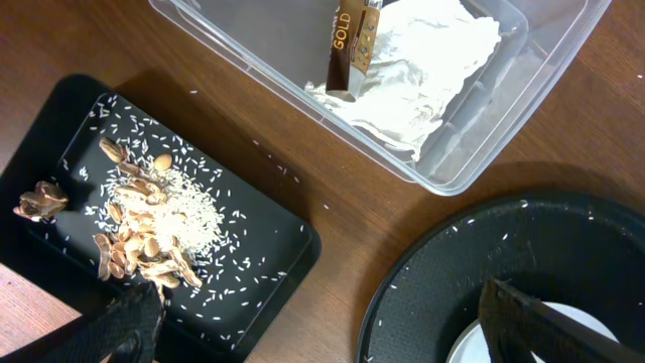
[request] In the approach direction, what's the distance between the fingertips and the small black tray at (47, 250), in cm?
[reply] 19.2
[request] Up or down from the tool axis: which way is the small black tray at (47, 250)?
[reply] down
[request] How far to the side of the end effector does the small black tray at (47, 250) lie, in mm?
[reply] left 278
